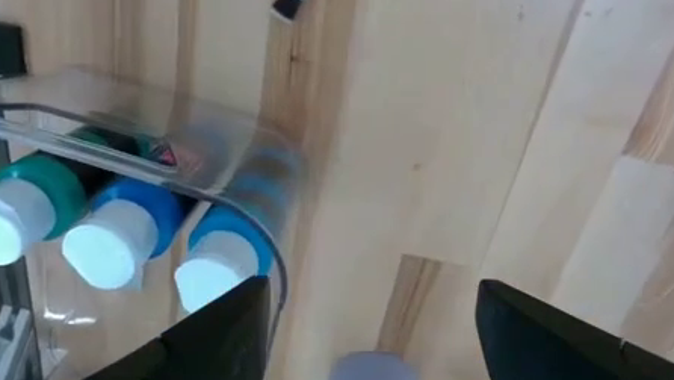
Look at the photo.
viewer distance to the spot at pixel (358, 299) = 29.2 cm
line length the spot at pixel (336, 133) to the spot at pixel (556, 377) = 18.8 cm
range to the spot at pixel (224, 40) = 23.7 cm
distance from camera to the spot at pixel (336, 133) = 25.0 cm
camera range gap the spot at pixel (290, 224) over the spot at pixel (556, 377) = 20.1 cm
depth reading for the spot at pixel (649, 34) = 21.7 cm
